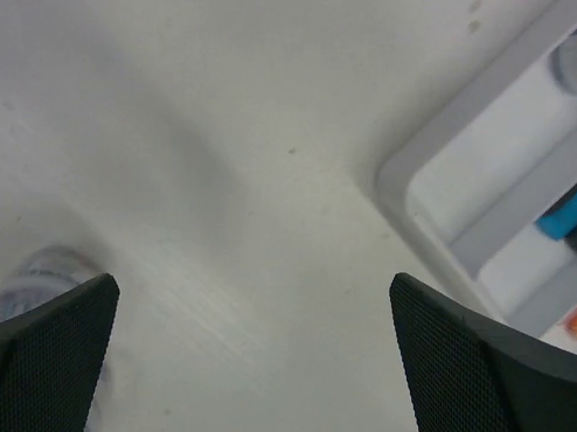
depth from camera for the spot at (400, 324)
about 13.6 cm
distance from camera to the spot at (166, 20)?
about 23.6 cm
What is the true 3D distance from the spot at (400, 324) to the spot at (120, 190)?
about 17.8 cm
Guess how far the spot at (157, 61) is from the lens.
about 24.0 cm
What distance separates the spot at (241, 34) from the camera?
about 24.6 cm
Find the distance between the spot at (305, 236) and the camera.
about 28.3 cm
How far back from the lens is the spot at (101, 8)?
about 22.8 cm
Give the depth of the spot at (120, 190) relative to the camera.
about 25.1 cm
